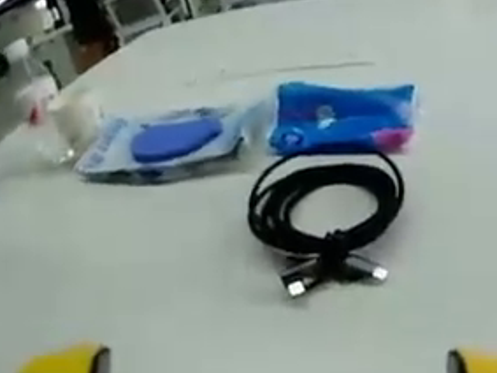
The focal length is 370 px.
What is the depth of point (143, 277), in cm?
24.9
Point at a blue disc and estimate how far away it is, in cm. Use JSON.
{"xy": [171, 141], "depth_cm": 37.6}
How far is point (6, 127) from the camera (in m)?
3.516
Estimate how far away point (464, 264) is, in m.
0.198
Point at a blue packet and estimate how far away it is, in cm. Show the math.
Pixel: (318, 117)
Edge pixels: (276, 118), (411, 118)
Apparent span = 411 - 276 = 135 px
Physical span ~ 12.8 cm
Distance = focal length * physical span / apparent span = 370 * 12.8 / 135 = 35.1 cm
